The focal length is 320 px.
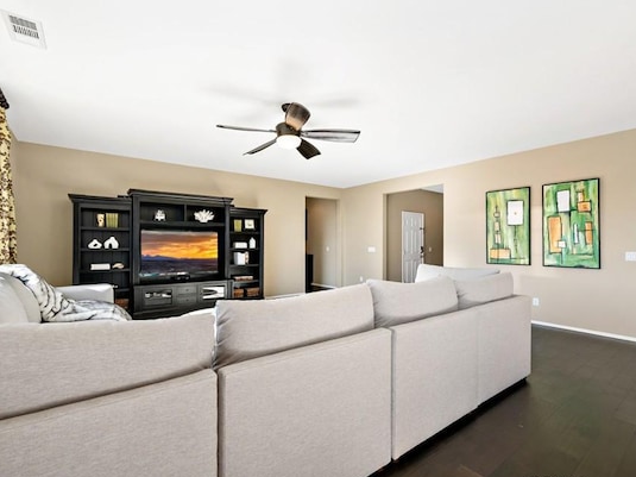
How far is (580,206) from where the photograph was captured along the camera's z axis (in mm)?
4294

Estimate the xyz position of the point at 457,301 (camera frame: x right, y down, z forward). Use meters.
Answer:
(0.97, 0.45, 2.29)

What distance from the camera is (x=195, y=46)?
2.26 metres

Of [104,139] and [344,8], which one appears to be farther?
[104,139]

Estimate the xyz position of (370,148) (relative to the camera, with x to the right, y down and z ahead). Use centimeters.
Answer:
(74, -129, 462)

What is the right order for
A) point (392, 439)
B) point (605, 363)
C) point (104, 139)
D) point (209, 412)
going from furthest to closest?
point (104, 139) > point (605, 363) > point (392, 439) > point (209, 412)

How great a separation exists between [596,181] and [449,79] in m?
2.86

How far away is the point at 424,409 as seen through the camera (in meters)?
1.81

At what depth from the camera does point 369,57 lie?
2408mm

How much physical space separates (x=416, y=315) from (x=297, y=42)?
1981 millimetres

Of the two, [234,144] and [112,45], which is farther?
[234,144]

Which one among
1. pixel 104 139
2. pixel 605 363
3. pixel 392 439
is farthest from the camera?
pixel 104 139

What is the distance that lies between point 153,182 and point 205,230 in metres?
1.14

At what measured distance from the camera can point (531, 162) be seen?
186 inches

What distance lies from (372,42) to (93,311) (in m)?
2.81

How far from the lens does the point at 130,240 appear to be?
14.9 feet

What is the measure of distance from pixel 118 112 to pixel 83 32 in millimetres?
1393

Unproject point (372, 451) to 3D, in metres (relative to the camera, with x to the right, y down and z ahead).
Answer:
(0.26, 1.03, 1.54)

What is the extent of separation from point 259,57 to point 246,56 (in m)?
0.10

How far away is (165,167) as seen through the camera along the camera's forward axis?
17.6 ft

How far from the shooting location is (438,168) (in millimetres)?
5830

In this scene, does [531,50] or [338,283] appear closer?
[531,50]

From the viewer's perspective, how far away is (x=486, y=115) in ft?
11.5
